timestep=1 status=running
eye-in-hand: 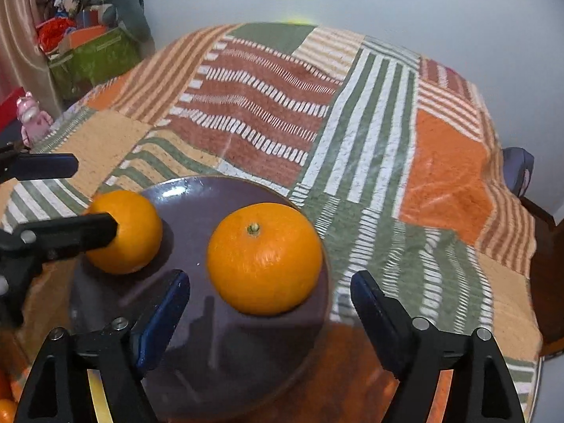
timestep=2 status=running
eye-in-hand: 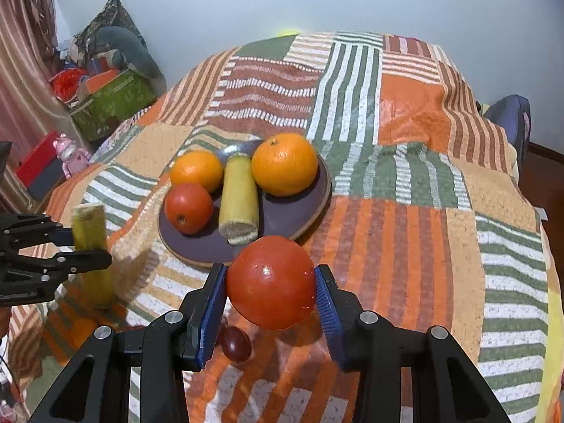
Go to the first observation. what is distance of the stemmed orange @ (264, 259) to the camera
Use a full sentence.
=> The stemmed orange @ (264, 259) lies at roughly 0.121 meters from the camera.
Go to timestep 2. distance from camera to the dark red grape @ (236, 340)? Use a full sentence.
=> The dark red grape @ (236, 340) sits 0.151 meters from the camera.
